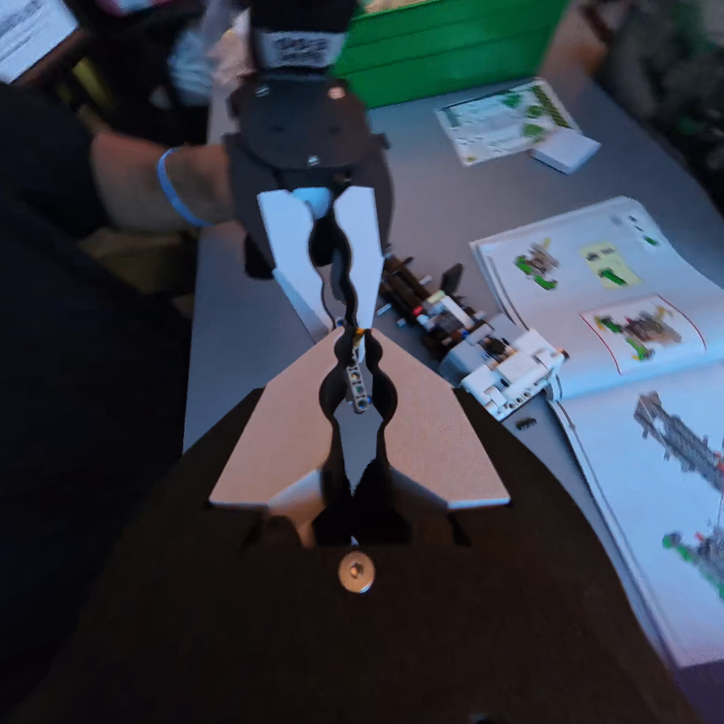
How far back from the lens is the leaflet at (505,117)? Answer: The leaflet at (505,117) sits about 399 mm away.
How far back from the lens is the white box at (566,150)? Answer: The white box at (566,150) sits about 356 mm away.
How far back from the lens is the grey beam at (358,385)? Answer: The grey beam at (358,385) sits about 163 mm away.
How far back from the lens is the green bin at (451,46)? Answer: The green bin at (451,46) sits about 377 mm away.
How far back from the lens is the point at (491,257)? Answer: The point at (491,257) sits about 330 mm away.
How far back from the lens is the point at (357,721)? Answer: The point at (357,721) sits about 36 mm away.
